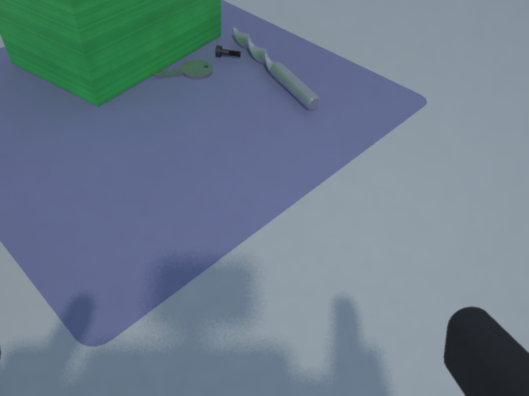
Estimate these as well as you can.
The gap between the jaw tips and the bolt seen at (226, 52) is about 30.7cm.
The gap between the jaw tips and the drill bit seen at (279, 72) is about 27.2cm.
The gap between the jaw tips and the key seen at (189, 70) is about 28.3cm.
The gap between the jaw tips and the box seen at (104, 40) is about 25.2cm.
